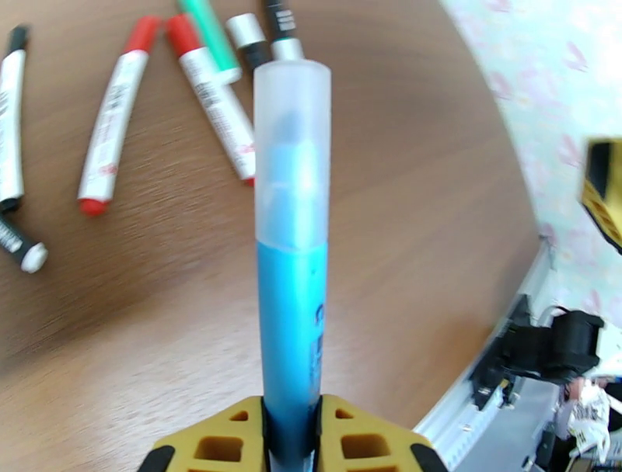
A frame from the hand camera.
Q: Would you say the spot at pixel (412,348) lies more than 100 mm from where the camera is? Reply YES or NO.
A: YES
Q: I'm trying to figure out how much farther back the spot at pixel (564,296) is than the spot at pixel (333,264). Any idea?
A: 283 mm
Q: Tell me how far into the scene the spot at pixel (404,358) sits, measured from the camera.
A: 263 mm
